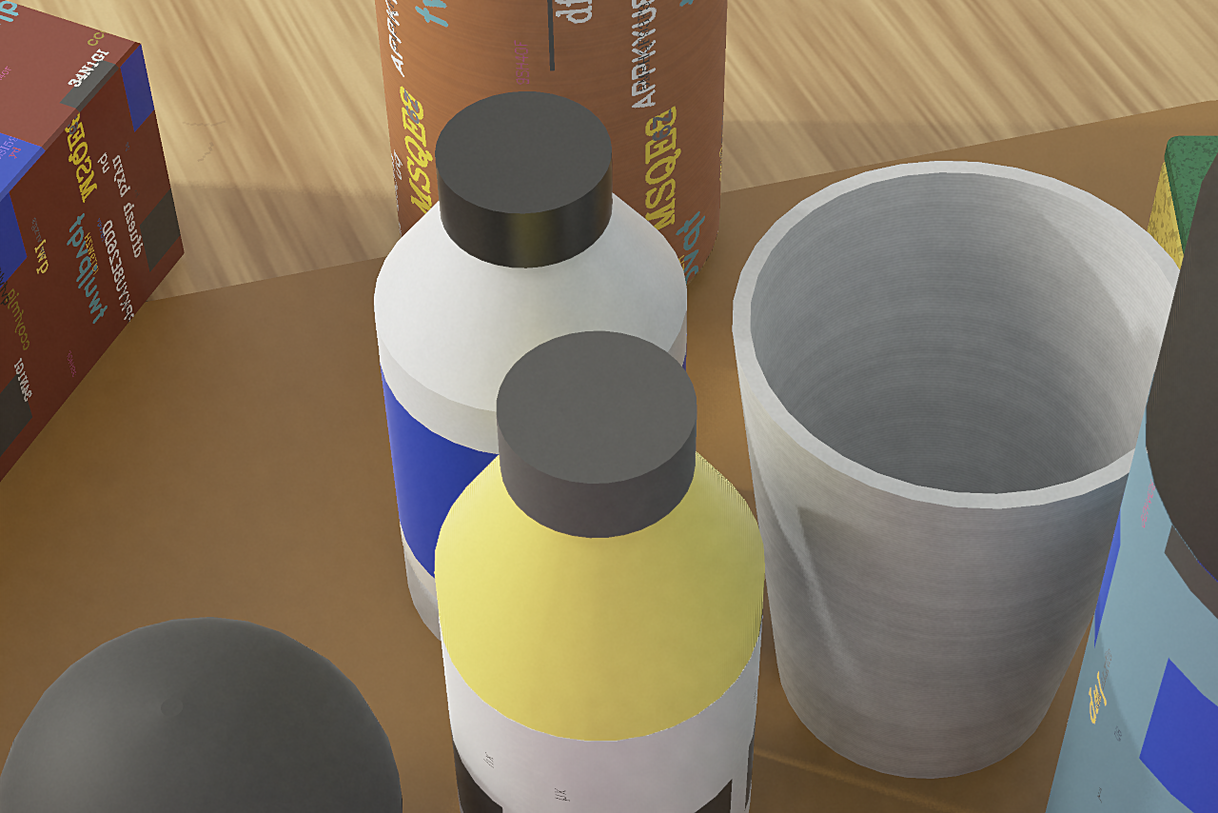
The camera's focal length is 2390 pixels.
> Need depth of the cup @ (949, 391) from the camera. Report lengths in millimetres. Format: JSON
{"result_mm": 460}
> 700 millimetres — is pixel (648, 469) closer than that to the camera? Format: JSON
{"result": true}
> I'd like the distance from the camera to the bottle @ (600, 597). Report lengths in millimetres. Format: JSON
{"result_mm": 363}
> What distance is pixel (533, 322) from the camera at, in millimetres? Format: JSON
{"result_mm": 409}
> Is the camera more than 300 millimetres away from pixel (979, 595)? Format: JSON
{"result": true}
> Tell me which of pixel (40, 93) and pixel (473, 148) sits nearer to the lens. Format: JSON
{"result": "pixel (473, 148)"}
